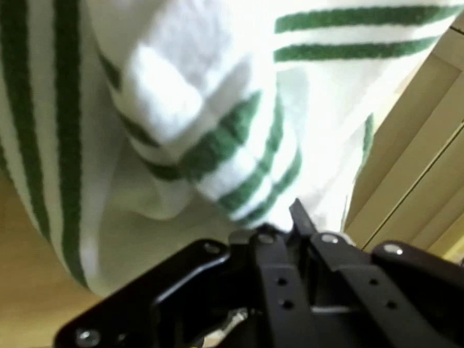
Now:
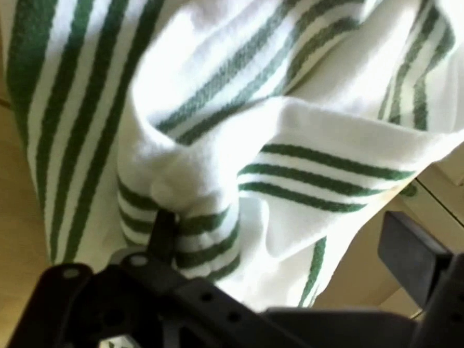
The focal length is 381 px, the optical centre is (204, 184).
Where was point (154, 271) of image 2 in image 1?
on the gripper
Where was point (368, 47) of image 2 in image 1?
out of view
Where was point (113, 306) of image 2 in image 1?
on the gripper
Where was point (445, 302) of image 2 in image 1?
on the gripper
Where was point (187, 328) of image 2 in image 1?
on the gripper
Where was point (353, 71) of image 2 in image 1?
out of view
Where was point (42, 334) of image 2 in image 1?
on the gripper
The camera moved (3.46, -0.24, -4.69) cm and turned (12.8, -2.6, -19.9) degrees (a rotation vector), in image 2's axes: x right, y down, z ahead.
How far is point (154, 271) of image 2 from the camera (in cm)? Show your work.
In image 1: it moves with the camera, so can't triangulate
Estimated depth ≈ 11.0 cm
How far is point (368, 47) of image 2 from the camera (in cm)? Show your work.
In image 1: out of view, so can't triangulate
Estimated depth ≈ 15.5 cm
